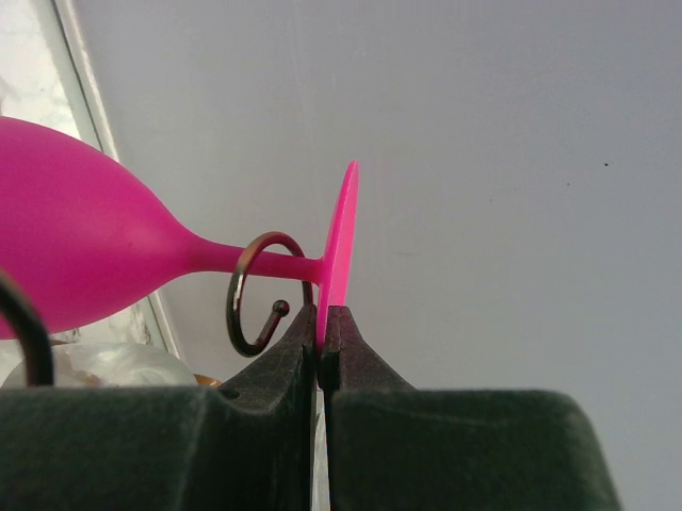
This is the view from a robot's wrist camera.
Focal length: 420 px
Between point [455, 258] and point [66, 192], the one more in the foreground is point [66, 192].
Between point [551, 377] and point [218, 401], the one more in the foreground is point [218, 401].
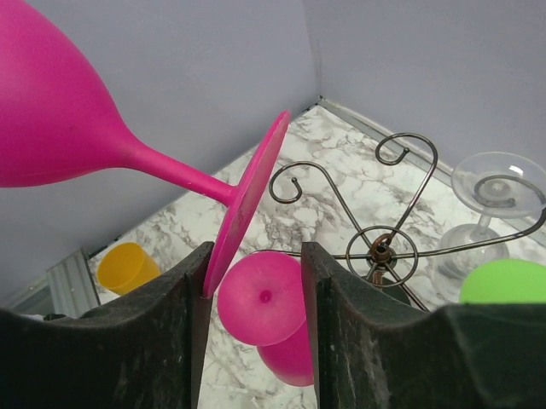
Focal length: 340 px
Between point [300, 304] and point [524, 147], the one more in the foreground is point [300, 304].
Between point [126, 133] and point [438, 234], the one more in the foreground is point [126, 133].
